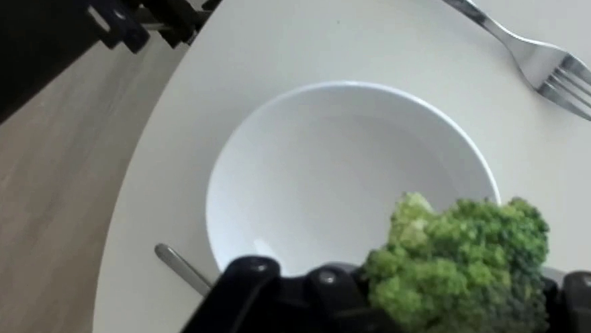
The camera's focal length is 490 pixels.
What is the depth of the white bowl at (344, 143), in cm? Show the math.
True span: about 16.9 cm
Edge pixels: (207, 230), (451, 120)
Span in the image = sqrt((451 - 207)^2 + (230 - 120)^2) = 268 px
Depth = focal length * true span / span in the image = 490 * 16.9 / 268 = 30.9 cm
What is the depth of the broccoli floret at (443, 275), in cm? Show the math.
True span: about 4.4 cm
Edge pixels: (363, 274), (540, 277)
Span in the image = sqrt((540 - 363)^2 + (277 - 274)^2) = 177 px
Depth = focal length * true span / span in the image = 490 * 4.4 / 177 = 12.2 cm
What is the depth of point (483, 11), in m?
0.301
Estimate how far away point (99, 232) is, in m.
1.338
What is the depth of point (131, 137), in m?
1.228
